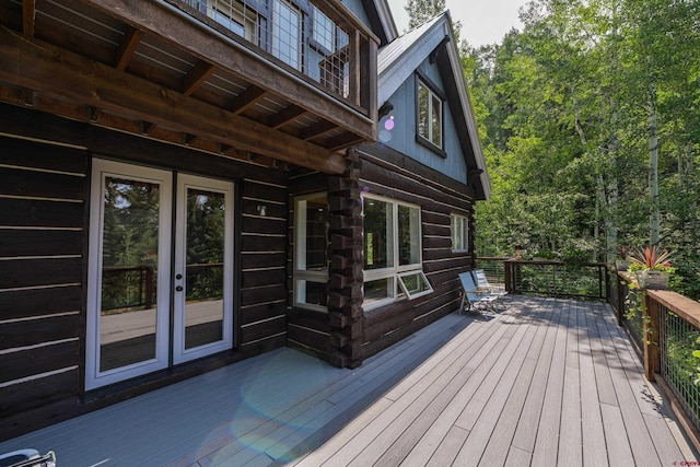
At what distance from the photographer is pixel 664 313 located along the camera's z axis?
2873 mm

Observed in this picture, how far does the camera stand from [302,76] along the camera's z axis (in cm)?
218

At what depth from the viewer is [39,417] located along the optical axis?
2189 mm

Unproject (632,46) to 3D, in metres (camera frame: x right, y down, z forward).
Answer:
(6.46, -4.27, 6.74)

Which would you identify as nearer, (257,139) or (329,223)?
(257,139)

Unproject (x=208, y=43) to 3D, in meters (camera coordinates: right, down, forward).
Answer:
(-0.79, -1.06, 1.65)

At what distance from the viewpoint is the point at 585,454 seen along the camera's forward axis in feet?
6.54

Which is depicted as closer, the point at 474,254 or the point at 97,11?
the point at 97,11

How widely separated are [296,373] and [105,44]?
309 centimetres

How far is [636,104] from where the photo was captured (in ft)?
22.7

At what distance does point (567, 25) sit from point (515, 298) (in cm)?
837

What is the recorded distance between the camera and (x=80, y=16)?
4.58 feet

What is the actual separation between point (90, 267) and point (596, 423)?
4.36 metres

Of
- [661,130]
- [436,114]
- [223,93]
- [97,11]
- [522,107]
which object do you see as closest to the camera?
[97,11]

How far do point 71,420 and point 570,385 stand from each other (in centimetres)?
445

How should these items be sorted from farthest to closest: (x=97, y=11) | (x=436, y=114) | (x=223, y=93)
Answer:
(x=436, y=114) → (x=223, y=93) → (x=97, y=11)

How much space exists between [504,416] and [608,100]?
10421mm

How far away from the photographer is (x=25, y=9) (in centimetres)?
124

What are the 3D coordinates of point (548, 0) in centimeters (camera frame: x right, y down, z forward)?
(647, -759, 962)

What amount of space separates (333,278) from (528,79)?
11.1m

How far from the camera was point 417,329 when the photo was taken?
4820mm

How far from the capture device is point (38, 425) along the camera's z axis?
218cm

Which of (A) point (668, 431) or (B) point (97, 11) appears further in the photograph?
(A) point (668, 431)
